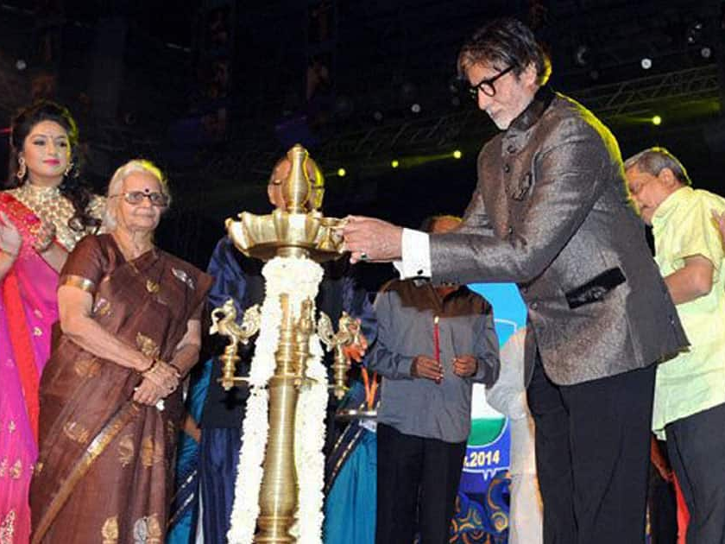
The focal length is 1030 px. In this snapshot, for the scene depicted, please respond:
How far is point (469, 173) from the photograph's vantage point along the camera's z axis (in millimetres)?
10701

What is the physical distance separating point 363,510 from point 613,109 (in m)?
6.06

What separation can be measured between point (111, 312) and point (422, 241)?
160 centimetres

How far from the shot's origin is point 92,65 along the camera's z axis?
12222 millimetres

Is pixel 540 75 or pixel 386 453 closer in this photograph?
pixel 540 75

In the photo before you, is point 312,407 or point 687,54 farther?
point 687,54

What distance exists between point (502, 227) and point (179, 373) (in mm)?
1492

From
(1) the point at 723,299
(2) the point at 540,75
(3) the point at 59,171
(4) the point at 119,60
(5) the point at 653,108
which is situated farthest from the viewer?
(4) the point at 119,60

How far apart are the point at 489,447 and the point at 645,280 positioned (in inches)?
158

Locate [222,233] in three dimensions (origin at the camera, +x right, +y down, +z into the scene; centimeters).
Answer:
(-166, -45, 1227)

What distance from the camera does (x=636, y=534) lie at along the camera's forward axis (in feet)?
7.64

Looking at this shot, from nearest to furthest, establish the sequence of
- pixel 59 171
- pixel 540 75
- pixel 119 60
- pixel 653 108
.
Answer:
pixel 540 75 → pixel 59 171 → pixel 653 108 → pixel 119 60

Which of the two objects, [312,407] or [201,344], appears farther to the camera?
[201,344]

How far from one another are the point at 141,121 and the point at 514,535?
27.9ft

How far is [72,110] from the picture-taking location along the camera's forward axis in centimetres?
1135

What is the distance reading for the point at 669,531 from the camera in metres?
4.74

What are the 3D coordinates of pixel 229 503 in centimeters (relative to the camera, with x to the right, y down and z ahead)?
(-53, 92, 410)

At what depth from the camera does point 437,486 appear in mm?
4276

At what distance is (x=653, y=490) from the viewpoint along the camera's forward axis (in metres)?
4.82

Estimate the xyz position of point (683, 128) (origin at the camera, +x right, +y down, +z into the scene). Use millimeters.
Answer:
(3029, -1358, 9714)

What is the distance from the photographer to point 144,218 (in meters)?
3.73

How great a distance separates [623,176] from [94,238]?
77.3 inches

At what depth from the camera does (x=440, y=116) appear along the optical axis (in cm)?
1060
